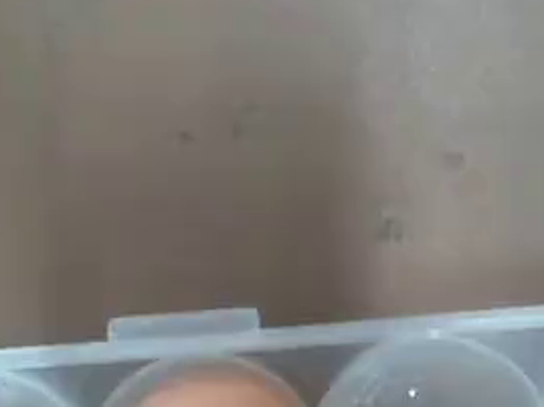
From where this photo was taken, how far away is the spot at (43, 254) in cm?
19 centimeters
How far into the scene is the spot at (265, 13), counting from the camera in cm?
18 centimeters
how far away is the spot at (261, 223) from the camera in this shot
Use cm.
19 centimeters
What is the distance between the camera and the spot at (75, 254) in cm?
19 centimeters
how far away is the spot at (189, 353) from the camera in this shot
Use cm.
16 centimeters
the depth at the spot at (500, 217) in cm?
18 centimeters
Quick sanity check: the spot at (363, 49) more than 10 centimeters out from the camera? Reply YES or NO.
YES
Please estimate how far the spot at (500, 217) lies from the spot at (75, 254). Use cm.
10 centimeters
